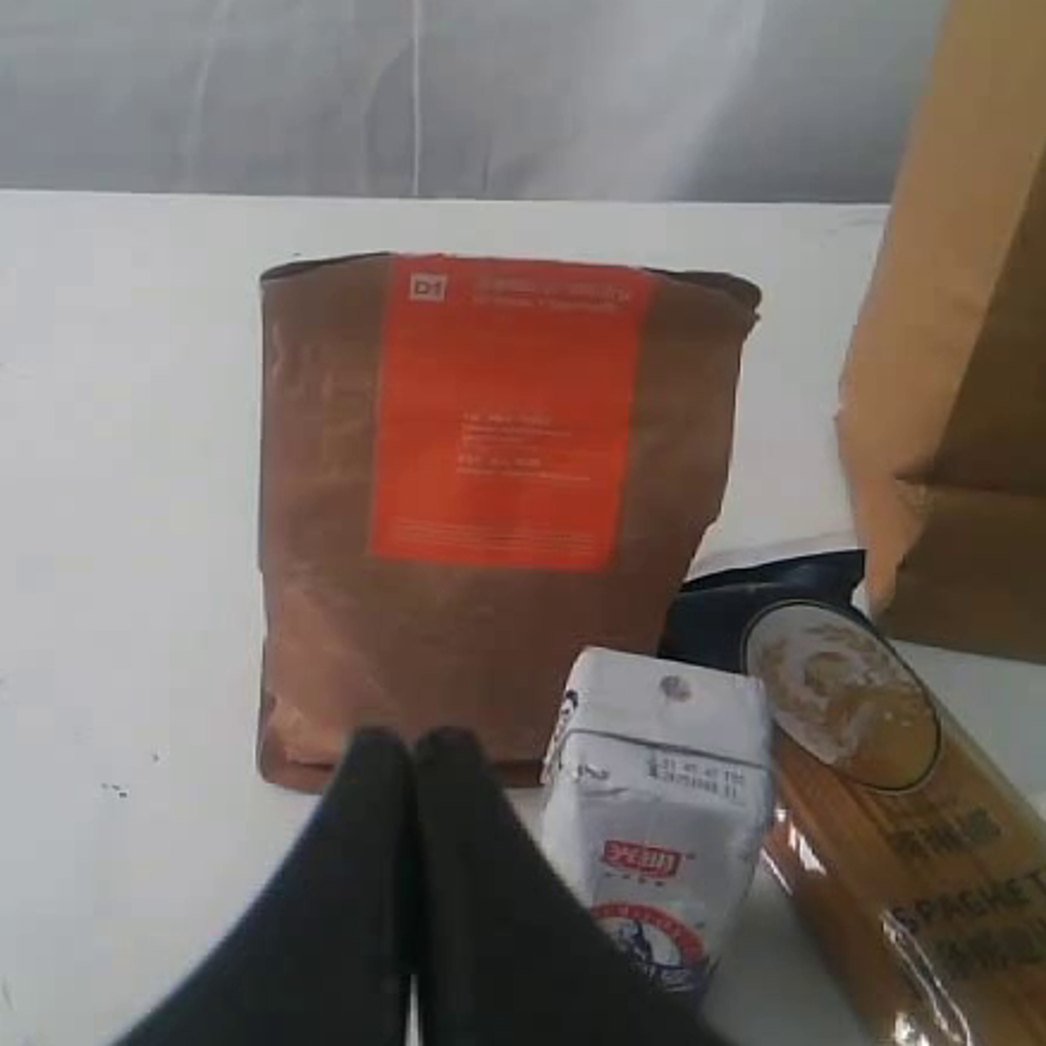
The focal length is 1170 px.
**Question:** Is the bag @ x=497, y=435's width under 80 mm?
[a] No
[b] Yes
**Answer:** [a]

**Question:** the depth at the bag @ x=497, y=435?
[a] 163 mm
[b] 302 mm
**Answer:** [b]

